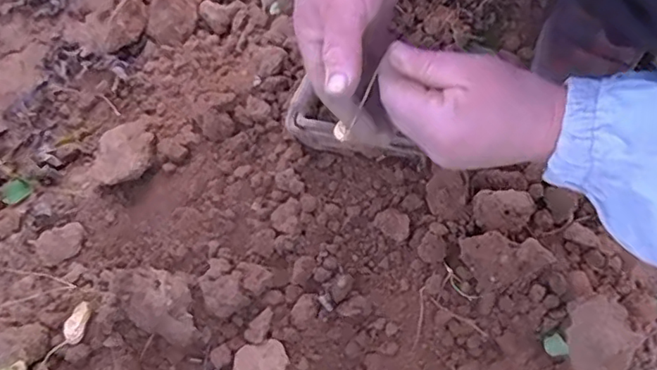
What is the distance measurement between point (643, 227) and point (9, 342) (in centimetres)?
49.1

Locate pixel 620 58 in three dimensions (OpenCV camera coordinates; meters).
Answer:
(0.270, -0.117, 0.511)

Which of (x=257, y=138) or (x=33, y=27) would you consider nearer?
(x=257, y=138)

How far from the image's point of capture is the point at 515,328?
19.72 inches

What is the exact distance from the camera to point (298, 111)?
49.3 centimetres

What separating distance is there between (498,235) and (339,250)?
0.146 m

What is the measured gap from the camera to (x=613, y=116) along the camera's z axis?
0.293 meters

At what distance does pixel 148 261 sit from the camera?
534 mm

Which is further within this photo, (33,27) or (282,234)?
(33,27)

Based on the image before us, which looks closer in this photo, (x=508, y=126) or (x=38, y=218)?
(x=508, y=126)

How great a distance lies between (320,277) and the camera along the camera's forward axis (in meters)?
0.514

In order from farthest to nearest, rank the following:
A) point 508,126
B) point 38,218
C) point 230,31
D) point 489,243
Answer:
point 230,31 → point 38,218 → point 489,243 → point 508,126

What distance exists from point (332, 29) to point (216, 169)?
0.874 ft

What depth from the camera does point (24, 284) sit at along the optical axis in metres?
0.517

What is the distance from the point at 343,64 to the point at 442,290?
0.267 metres

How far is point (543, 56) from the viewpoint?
0.529 metres

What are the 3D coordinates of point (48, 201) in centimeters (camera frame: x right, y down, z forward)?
(-27.0, 1.6, 54.7)

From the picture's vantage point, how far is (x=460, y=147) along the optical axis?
0.320m

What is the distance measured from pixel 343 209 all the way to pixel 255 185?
0.288 feet

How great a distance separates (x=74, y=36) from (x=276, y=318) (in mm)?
407

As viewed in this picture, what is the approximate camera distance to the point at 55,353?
0.490m

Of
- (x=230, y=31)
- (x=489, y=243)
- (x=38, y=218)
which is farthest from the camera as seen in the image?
(x=230, y=31)

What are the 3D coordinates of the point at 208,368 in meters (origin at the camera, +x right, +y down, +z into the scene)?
(-0.112, 0.171, 0.516)
